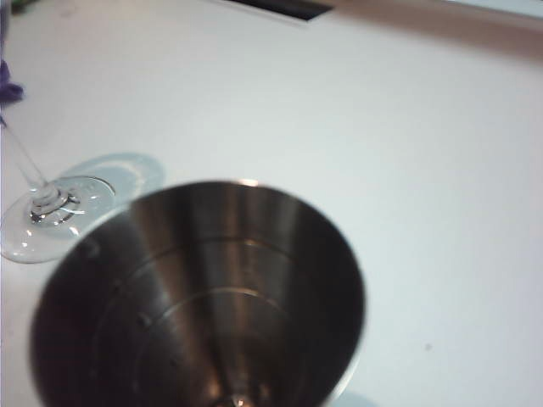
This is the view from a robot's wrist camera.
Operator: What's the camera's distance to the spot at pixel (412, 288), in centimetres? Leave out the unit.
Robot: 19.3
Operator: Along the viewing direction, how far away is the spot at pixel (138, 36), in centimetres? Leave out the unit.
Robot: 46.9
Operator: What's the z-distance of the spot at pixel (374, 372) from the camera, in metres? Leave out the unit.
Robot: 0.165
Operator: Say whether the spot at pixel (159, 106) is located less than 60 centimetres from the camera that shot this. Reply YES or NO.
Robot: YES
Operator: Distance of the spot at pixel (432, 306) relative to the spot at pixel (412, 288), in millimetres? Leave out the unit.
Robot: 12
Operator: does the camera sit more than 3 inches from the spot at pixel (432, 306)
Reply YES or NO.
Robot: YES
